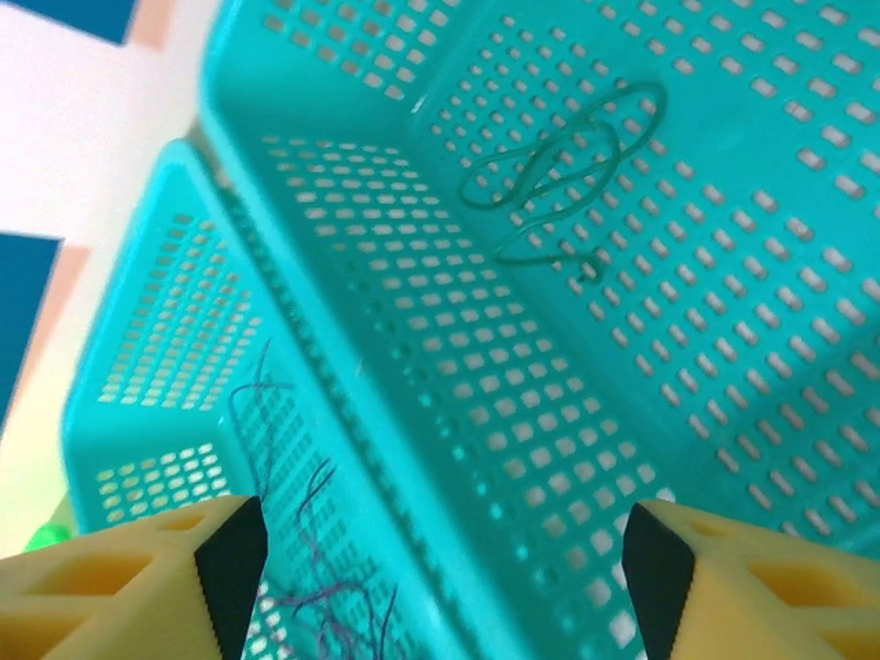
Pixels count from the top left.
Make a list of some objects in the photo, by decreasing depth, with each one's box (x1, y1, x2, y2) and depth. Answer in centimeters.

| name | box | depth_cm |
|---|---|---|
| green string | [458, 81, 668, 283] | 24.8 |
| bright green object | [65, 0, 880, 660] | 17.8 |

